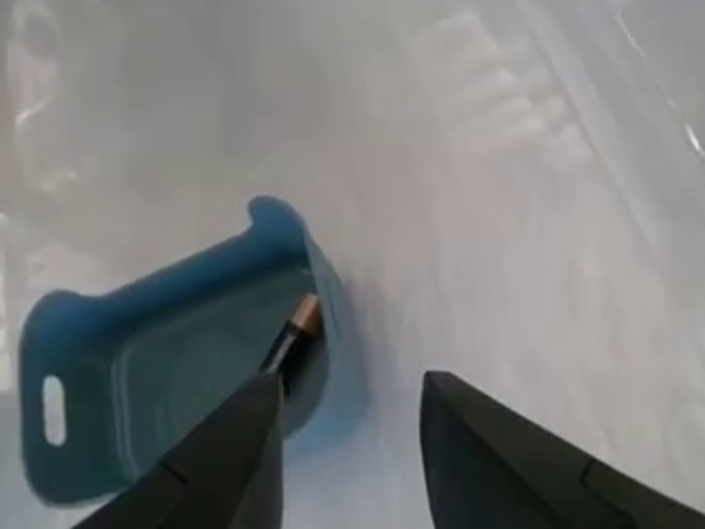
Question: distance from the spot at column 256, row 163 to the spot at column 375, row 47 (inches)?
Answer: 3.4 inches.

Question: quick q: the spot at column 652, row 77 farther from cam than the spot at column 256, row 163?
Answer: Nope.

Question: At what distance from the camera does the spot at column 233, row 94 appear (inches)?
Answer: 15.8 inches.

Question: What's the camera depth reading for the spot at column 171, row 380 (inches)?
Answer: 13.5 inches.

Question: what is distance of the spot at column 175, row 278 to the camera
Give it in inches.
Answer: 13.1 inches.

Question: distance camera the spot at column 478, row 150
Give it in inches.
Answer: 12.9 inches.

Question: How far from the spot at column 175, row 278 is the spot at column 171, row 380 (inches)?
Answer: 2.1 inches.

